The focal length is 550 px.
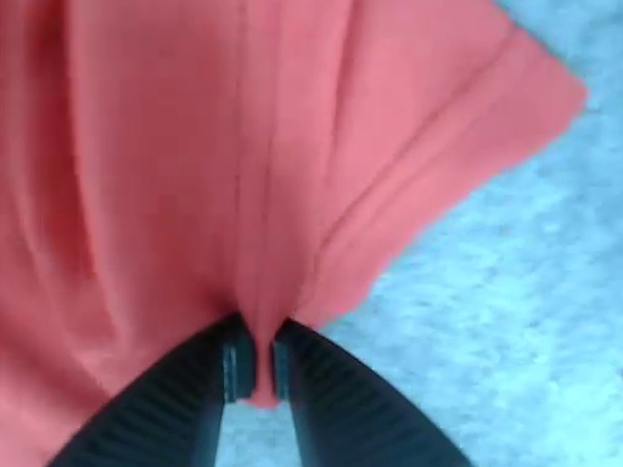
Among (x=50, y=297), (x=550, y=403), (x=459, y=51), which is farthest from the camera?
(x=550, y=403)

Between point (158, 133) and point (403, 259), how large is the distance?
0.200 ft

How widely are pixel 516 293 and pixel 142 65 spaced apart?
10.5 cm

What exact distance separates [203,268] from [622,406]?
0.448 feet

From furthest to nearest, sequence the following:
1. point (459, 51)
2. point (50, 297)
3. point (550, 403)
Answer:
point (550, 403)
point (50, 297)
point (459, 51)

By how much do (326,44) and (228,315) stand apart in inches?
2.55

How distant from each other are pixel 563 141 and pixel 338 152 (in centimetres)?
4.8

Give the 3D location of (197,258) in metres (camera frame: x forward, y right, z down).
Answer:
(0.126, -0.026, 0.006)

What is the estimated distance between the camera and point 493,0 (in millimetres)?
103

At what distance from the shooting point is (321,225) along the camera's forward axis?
0.120m

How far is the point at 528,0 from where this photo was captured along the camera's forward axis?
0.344 ft

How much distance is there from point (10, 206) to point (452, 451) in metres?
0.100

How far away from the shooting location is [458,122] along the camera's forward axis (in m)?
0.111

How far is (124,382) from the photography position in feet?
0.456

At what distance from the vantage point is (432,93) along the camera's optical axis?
11.0 cm

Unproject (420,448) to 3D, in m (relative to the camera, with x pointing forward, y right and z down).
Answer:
(0.088, 0.017, 0.034)

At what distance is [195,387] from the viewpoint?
10.3cm

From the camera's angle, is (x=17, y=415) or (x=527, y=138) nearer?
(x=527, y=138)

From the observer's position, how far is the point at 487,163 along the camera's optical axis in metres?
0.115

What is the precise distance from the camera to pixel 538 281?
0.465 ft

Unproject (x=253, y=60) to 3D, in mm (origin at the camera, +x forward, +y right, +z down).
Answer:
(105, -11, -33)

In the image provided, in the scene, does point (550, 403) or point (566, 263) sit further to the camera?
point (550, 403)
